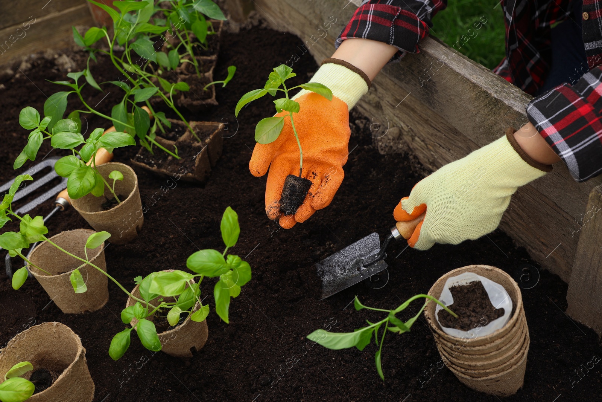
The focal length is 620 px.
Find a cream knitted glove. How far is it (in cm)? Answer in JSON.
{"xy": [468, 193], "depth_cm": 65.0}
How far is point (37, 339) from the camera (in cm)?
66.5
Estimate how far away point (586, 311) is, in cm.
66.5
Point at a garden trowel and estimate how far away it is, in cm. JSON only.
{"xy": [360, 260], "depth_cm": 75.2}
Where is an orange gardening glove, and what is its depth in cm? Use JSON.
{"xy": [313, 142], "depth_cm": 72.7}
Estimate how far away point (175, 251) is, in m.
0.806
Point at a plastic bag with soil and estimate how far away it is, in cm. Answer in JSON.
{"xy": [473, 306], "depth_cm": 60.1}
